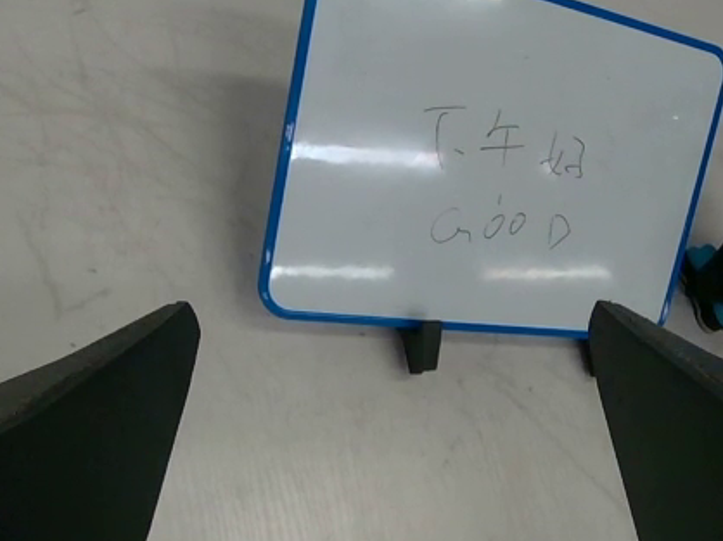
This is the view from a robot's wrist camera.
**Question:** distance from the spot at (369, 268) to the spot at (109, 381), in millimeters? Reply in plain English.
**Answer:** The estimated distance from the spot at (109, 381) to the spot at (369, 268) is 292 mm.

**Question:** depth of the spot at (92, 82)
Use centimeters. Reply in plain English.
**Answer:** The distance from the camera to the spot at (92, 82) is 43.1 cm.

